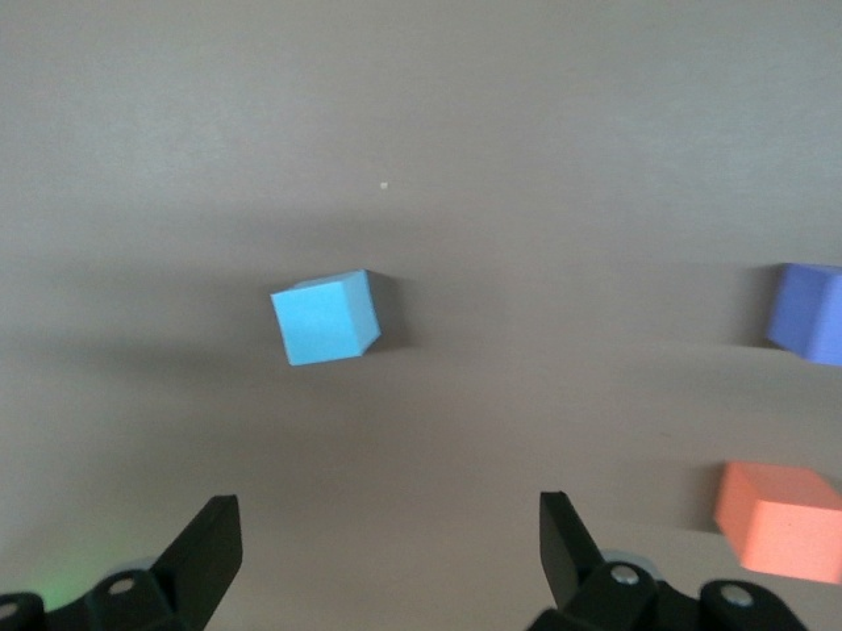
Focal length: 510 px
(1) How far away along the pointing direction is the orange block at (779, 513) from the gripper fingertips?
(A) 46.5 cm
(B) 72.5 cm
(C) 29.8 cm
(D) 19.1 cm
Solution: D
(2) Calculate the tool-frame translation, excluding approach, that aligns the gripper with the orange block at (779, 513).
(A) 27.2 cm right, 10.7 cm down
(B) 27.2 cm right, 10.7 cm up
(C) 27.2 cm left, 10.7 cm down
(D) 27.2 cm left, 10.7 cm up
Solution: A
